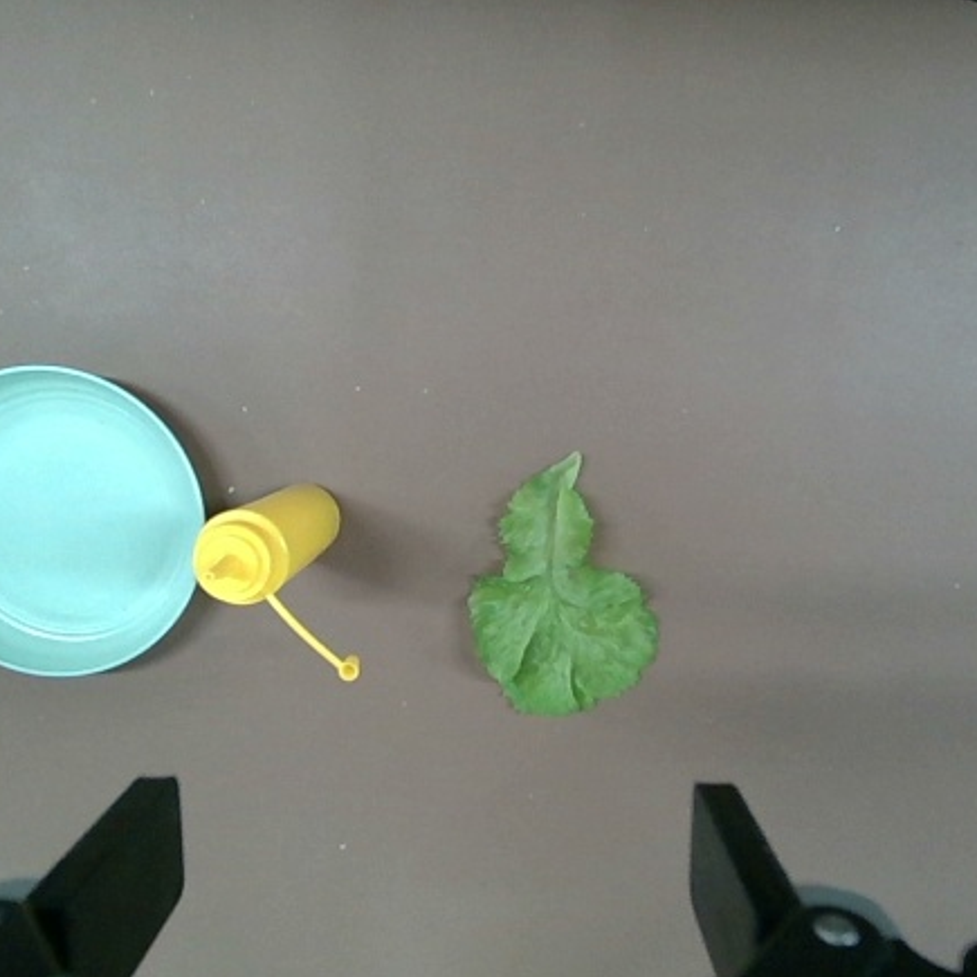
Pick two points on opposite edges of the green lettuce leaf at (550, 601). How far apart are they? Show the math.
Physical span: about 14.4 cm
Opposite edges: (506, 506), (597, 701)
Apparent span = sqrt((597 - 506)^2 + (701 - 506)^2) = 215 px
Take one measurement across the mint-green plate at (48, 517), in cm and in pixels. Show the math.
Physical span: about 19.6 cm
Opposite edges: (25, 672), (66, 369)
Apparent span = sqrt((66 - 25)^2 + (672 - 369)^2) = 306 px
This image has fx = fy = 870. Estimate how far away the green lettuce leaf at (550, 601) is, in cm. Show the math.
Distance = focal length * physical span / apparent span = 870 * 14.4 / 215 = 58.3 cm
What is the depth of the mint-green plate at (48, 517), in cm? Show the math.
Distance = focal length * physical span / apparent span = 870 * 19.6 / 306 = 55.7 cm
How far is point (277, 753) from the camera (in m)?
0.59
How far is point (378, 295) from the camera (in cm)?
54.7
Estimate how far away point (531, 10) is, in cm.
52.5
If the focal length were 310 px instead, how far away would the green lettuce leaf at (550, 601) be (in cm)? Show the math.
Distance = focal length * physical span / apparent span = 310 * 14.4 / 215 = 20.8 cm
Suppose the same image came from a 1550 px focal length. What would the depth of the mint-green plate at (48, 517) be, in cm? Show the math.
Distance = focal length * physical span / apparent span = 1550 * 19.6 / 306 = 99.3 cm
